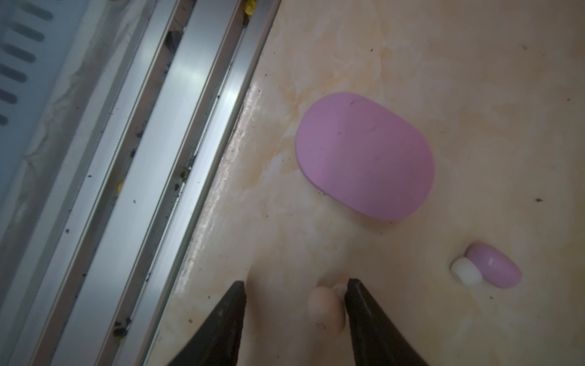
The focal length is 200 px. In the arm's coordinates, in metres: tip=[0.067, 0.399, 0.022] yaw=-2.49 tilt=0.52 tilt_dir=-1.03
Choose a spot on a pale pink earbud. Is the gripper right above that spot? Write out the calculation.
Pale pink earbud: pixel (326, 308)
Where the gripper would land: (294, 284)
Gap right in the image: about 0.014 m
Gap up in the image: about -0.006 m
Image right, in the arm's axes = (cos(yaw), sin(yaw)) = (cos(-2.49), sin(-2.49)) = (-0.795, -0.606)
Image up, in the arm's axes = (-sin(yaw), cos(yaw)) = (0.606, -0.795)
Move = gap right * image right + gap up * image up = 0.014 * (-0.795, -0.606) + (-0.006) * (0.606, -0.795) = (-0.015, -0.004) m
Goal = tip + move = (0.067, 0.399) + (-0.015, -0.004) = (0.052, 0.395) m
Distance to move = sqrt((-0.015)^2 + (-0.004)^2) = 0.016 m
Lined up (within 0.02 m)? 0.016 < 0.02, so yes
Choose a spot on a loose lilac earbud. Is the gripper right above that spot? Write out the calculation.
Loose lilac earbud: pixel (489, 266)
Where the gripper would land: (294, 284)
Gap right in the image: about 0.091 m
Gap up in the image: about 0.012 m
Image right, in the arm's axes = (cos(yaw), sin(yaw)) = (cos(-2.49), sin(-2.49)) = (-0.795, -0.606)
Image up, in the arm's axes = (-sin(yaw), cos(yaw)) = (0.606, -0.795)
Move = gap right * image right + gap up * image up = 0.091 * (-0.795, -0.606) + 0.012 * (0.606, -0.795) = (-0.065, -0.065) m
Goal = tip + move = (0.067, 0.399) + (-0.065, -0.065) = (0.002, 0.334) m
Distance to move = sqrt((-0.065)^2 + (-0.065)^2) = 0.092 m
Lined up (within 0.02 m)? 0.092 >= 0.02, so no
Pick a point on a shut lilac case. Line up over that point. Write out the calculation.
Shut lilac case: pixel (363, 155)
Where the gripper would land: (294, 284)
Gap right in the image: about 0.026 m
Gap up in the image: about 0.058 m
Image right, in the arm's axes = (cos(yaw), sin(yaw)) = (cos(-2.49), sin(-2.49)) = (-0.795, -0.606)
Image up, in the arm's axes = (-sin(yaw), cos(yaw)) = (0.606, -0.795)
Move = gap right * image right + gap up * image up = 0.026 * (-0.795, -0.606) + 0.058 * (0.606, -0.795) = (0.014, -0.062) m
Goal = tip + move = (0.067, 0.399) + (0.014, -0.062) = (0.081, 0.337) m
Distance to move = sqrt(0.014^2 + (-0.062)^2) = 0.064 m
Lined up to begin with (within 0.02 m)? 0.064 >= 0.02, so no
